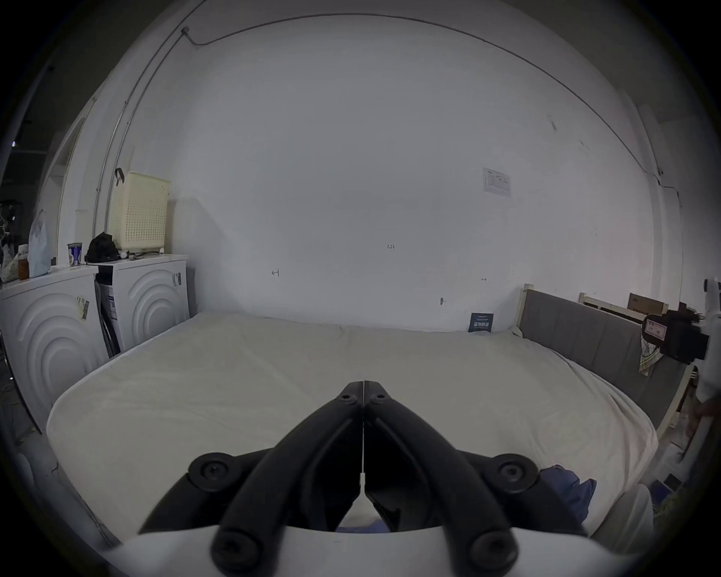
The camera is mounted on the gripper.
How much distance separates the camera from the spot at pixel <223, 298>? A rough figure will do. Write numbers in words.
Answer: One hundred twenty centimetres.
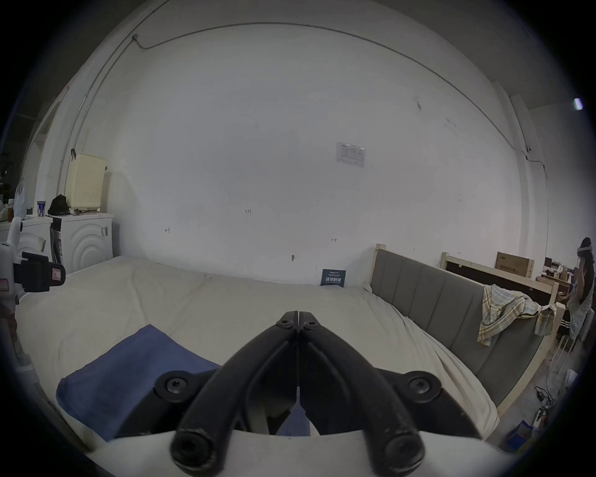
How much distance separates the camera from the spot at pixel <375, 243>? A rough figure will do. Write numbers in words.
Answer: One hundred twenty-six centimetres.
